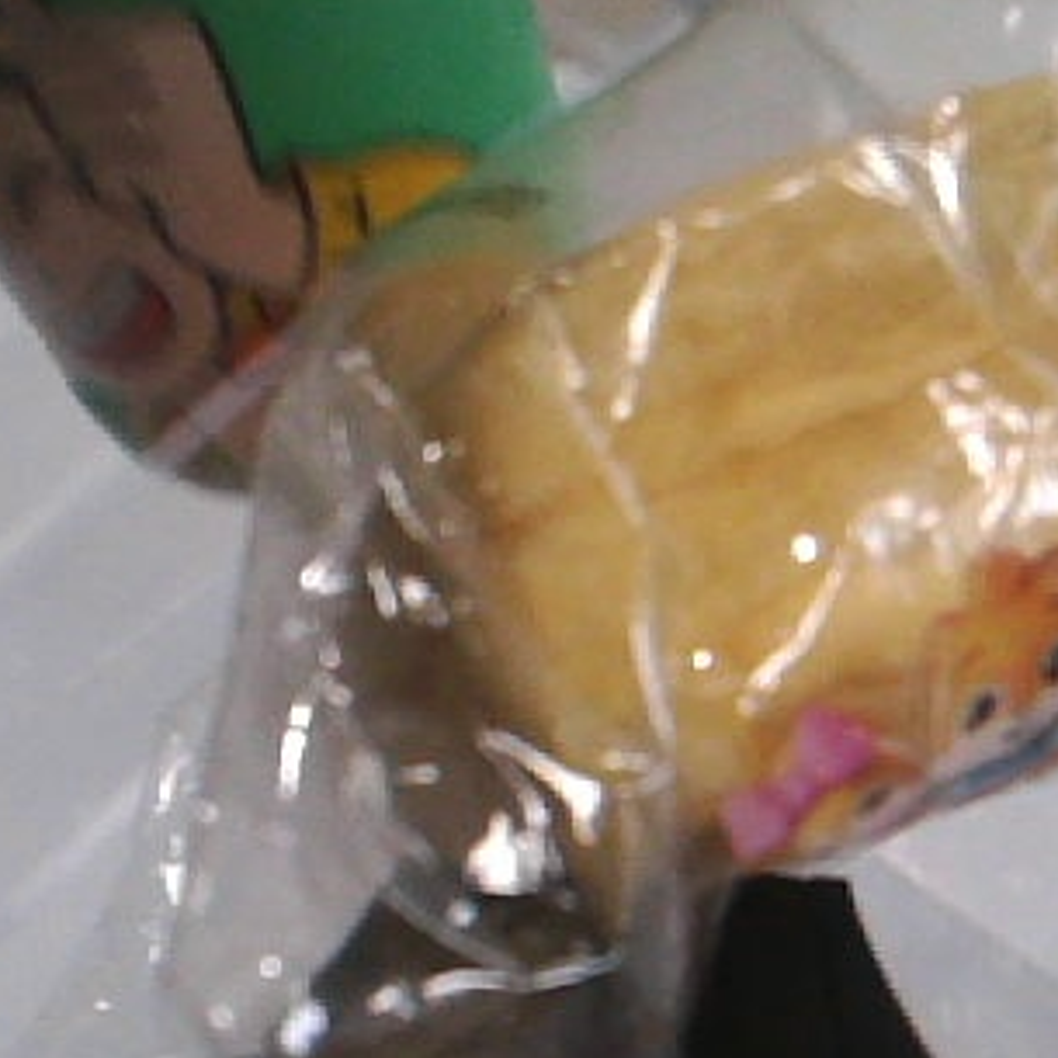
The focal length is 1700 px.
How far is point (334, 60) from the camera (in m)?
0.15
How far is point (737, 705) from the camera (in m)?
0.10
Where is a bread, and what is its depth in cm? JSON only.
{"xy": [941, 404], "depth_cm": 11.0}
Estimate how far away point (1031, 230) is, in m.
0.12
